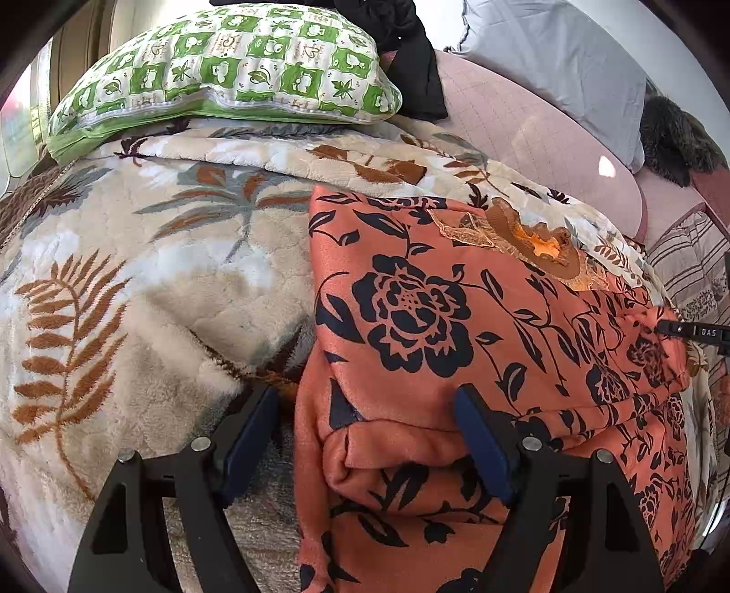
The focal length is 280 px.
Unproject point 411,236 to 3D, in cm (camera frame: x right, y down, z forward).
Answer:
(3.3, -5.3, 18.6)

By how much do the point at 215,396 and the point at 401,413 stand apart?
0.078m

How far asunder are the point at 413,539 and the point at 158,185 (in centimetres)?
31.2

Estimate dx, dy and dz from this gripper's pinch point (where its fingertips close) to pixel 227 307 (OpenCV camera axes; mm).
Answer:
(-72, -39, 5)

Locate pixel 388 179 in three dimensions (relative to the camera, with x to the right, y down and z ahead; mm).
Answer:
(22, -122, 234)

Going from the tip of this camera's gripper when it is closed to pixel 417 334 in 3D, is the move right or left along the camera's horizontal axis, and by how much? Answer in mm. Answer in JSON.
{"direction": "right", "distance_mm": 25}

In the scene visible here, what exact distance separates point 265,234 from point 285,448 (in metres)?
0.136

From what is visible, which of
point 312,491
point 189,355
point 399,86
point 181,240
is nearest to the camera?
point 312,491

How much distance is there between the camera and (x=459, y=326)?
142mm

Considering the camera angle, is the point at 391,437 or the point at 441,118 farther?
the point at 441,118

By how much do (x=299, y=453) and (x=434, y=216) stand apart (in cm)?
20.7

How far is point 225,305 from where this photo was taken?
136 millimetres

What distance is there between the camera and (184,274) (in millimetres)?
139

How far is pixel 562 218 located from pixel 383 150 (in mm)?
308

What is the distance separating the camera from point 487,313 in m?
0.156

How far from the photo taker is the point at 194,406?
9.9cm

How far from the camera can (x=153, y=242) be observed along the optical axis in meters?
0.148

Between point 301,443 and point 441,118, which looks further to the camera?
point 441,118

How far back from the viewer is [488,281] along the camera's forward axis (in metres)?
0.177

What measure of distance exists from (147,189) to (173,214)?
0.066 meters

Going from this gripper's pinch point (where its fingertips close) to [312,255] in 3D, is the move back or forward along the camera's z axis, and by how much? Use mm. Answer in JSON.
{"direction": "forward", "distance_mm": 22}

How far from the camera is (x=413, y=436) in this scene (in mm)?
97

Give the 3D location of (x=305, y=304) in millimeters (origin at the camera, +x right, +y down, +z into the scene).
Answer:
(-32, -5, 151)

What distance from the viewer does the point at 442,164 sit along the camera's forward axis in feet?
1.070

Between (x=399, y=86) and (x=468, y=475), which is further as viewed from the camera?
(x=399, y=86)

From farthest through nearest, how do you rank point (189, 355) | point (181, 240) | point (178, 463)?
point (181, 240), point (189, 355), point (178, 463)

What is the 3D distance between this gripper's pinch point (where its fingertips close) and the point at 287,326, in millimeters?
49
